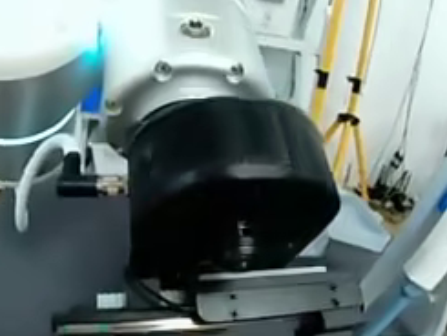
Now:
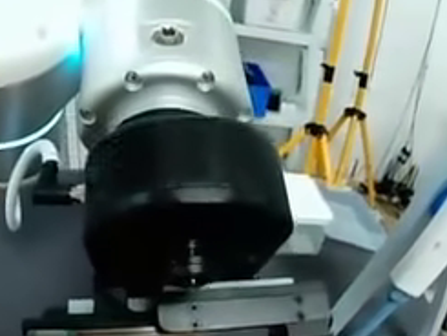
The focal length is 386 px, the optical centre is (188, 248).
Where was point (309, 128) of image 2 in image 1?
hidden
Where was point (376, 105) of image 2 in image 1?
[369, 110]
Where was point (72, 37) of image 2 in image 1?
[89, 32]
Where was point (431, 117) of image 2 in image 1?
[424, 122]
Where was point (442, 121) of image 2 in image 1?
[434, 125]
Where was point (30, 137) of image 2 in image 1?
[43, 133]
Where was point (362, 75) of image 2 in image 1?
[355, 81]
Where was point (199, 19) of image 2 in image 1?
[222, 13]
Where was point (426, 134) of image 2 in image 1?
[418, 138]
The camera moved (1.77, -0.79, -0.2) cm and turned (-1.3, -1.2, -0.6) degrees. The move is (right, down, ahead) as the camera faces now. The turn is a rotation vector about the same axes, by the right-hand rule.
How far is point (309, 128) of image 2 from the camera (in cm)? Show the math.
Match in image 1: hidden, so can't triangulate
Estimated depth ≈ 163.9 cm
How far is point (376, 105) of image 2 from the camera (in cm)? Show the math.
Match in image 1: (369, 110)
Lens distortion: too large to triangulate
Estimated depth ≈ 212.9 cm
